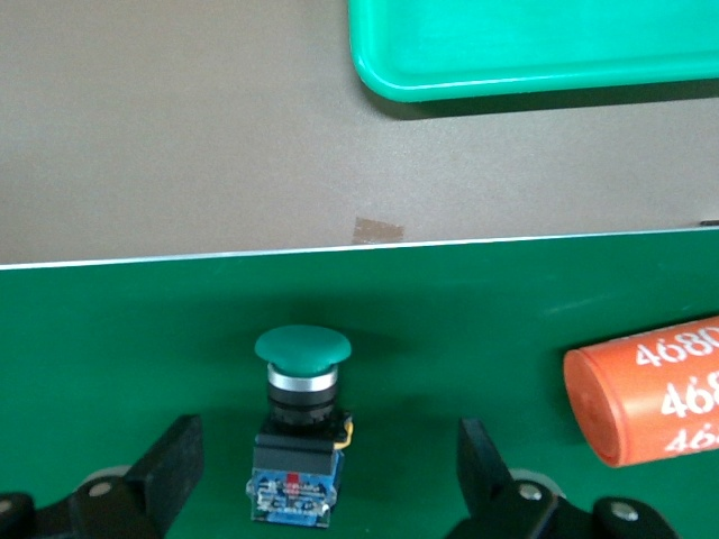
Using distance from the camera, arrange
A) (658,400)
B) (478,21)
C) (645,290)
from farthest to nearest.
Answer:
(478,21), (645,290), (658,400)

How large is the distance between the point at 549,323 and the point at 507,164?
0.348ft

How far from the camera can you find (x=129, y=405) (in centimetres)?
20.1

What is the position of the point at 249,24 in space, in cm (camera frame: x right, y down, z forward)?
(-6.6, -14.4, 25.2)

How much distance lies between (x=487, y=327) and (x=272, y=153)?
15.9cm

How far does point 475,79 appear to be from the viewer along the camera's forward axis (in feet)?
0.74

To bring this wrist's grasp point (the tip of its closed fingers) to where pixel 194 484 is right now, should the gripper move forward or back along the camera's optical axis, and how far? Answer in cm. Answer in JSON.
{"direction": "back", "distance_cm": 2.0}

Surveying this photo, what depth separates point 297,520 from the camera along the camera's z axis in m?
0.18

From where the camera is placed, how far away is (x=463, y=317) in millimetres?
189

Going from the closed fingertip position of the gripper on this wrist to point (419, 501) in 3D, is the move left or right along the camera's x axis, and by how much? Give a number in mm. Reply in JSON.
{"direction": "right", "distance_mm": 37}

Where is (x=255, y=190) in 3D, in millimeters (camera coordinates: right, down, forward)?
(-64, -49, 261)

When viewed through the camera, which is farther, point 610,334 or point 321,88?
point 321,88

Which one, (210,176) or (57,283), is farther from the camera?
(210,176)

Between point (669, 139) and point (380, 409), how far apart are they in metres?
0.22

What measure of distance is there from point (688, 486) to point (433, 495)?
0.11m

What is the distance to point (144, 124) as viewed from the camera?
0.26 meters

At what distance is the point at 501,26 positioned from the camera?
0.24m

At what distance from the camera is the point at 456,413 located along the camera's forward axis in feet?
0.63

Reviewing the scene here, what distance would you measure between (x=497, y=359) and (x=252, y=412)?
0.369 feet

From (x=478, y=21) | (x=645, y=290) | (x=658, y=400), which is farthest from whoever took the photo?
(x=478, y=21)

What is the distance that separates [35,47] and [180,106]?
9.5 centimetres

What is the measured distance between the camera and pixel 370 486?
0.20m

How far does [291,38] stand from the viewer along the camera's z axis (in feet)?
0.82

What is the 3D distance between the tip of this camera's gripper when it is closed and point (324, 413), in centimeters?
1.4

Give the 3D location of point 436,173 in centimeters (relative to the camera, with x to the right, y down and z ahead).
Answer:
(4.3, -5.7, 25.4)

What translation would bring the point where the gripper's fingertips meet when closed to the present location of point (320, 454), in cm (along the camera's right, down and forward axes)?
(-0.5, 1.2, 0.5)

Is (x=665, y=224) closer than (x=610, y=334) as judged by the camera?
No
